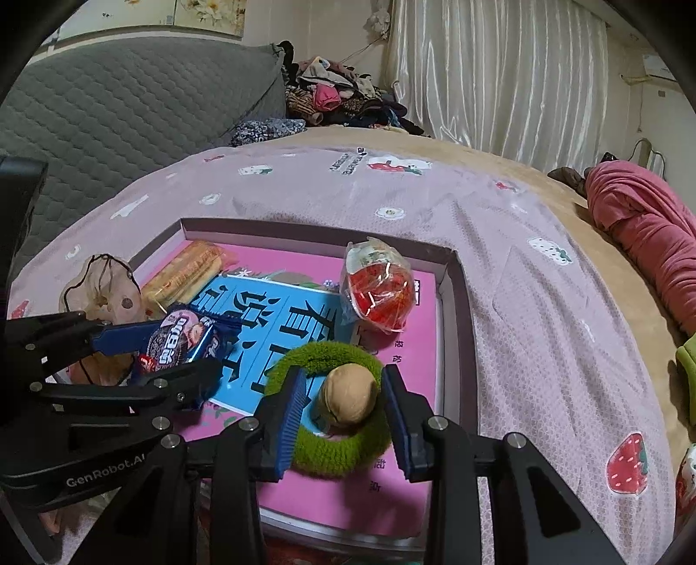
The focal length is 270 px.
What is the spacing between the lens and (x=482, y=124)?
1.664 m

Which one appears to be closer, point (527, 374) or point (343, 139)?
point (527, 374)

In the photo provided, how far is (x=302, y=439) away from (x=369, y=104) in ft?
5.927

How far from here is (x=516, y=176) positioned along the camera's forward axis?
0.725 metres

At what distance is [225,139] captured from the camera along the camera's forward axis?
0.867m

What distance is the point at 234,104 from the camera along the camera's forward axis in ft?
2.781

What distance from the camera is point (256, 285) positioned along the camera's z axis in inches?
8.73

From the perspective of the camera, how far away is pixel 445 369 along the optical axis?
0.163 meters

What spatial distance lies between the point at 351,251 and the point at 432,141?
1.182 meters

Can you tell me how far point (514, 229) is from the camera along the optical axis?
32.2cm

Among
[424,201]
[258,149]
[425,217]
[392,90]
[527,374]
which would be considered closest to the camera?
[527,374]

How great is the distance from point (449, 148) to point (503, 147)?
1.460 m

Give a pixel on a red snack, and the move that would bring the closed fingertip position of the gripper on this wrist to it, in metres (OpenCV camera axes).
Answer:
[379,289], offset (0.019, -0.045, 0.028)

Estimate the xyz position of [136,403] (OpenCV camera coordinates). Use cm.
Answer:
(-8.4, 4.0, 7.7)

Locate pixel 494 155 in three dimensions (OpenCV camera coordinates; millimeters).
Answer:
(732, -730, 1015)

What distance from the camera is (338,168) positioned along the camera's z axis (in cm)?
47.6

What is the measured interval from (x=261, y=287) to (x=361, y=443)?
15.5 centimetres

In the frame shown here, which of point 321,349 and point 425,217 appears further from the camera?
point 425,217
